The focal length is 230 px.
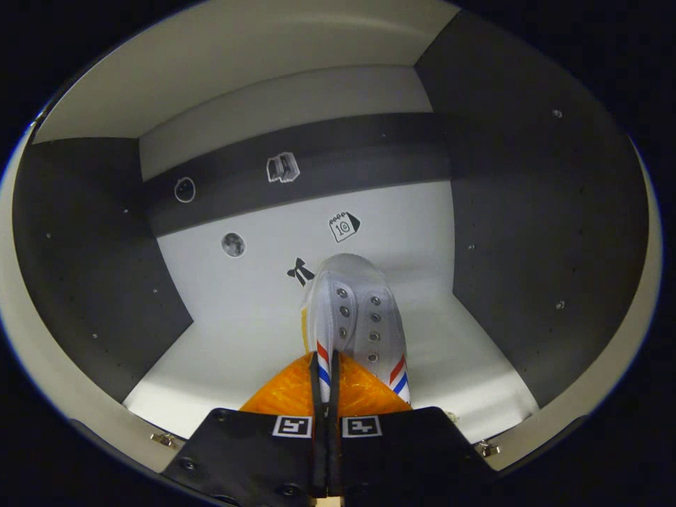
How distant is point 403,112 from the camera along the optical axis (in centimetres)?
23.5

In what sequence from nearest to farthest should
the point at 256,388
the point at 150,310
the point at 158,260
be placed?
the point at 256,388 → the point at 150,310 → the point at 158,260

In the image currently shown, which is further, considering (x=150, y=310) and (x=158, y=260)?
(x=158, y=260)

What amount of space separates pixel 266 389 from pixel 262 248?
0.241m

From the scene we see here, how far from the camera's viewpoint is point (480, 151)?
179 millimetres

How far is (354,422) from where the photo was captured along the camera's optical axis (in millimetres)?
60

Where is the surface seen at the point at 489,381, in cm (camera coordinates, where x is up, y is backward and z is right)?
(-14.9, -15.8, 16.3)

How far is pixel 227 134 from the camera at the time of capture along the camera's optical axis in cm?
24.0

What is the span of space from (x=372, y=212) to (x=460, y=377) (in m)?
0.252

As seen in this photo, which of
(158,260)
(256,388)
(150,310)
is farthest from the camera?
(158,260)

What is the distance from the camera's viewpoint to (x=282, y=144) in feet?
0.825

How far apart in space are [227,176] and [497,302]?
384 millimetres

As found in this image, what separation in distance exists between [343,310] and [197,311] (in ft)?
1.089

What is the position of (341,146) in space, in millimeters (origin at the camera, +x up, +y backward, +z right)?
(152, -255, 6)

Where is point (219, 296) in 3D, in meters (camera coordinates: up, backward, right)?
(-0.079, -0.330, -0.195)

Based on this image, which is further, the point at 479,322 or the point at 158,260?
the point at 158,260

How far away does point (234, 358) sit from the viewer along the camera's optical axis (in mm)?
265

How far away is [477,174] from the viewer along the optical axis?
0.663 feet

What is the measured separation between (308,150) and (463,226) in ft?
0.762

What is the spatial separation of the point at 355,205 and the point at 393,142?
0.109 meters

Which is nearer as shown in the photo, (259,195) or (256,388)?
(256,388)

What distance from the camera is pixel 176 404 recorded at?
0.515ft

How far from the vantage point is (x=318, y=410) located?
0.075 meters
